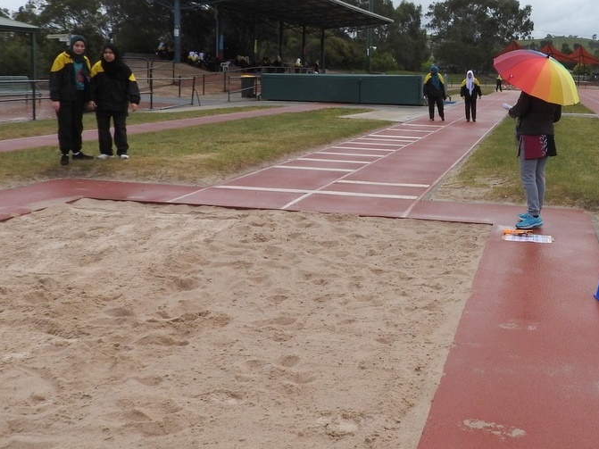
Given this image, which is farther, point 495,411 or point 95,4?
point 95,4

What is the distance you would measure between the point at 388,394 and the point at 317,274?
7.56 feet

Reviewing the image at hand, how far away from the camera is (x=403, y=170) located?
1299cm

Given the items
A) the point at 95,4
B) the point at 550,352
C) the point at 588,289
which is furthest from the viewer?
the point at 95,4

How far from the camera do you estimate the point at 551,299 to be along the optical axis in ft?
20.3

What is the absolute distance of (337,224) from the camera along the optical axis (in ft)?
27.7

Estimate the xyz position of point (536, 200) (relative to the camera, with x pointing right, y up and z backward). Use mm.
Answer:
(2499, 254, -8459)

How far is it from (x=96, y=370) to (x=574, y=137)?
1670cm

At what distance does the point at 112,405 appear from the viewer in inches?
161

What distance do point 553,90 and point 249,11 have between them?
4912 centimetres

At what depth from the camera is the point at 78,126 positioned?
1192 cm

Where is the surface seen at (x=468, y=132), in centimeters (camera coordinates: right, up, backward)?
(451, 246, -2139)

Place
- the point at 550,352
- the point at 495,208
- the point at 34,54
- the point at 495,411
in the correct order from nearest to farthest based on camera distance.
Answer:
1. the point at 495,411
2. the point at 550,352
3. the point at 495,208
4. the point at 34,54

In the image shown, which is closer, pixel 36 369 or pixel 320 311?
pixel 36 369

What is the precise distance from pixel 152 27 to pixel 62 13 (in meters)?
6.86

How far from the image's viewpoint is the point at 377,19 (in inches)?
2373

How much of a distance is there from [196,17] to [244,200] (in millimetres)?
51885

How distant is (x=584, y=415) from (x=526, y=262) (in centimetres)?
328

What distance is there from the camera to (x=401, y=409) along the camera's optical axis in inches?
162

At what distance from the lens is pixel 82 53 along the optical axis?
1178 cm

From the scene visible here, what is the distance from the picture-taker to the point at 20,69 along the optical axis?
3630cm

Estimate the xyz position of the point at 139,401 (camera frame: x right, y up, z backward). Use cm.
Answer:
(-84, -93, -414)

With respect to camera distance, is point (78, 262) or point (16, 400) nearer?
point (16, 400)
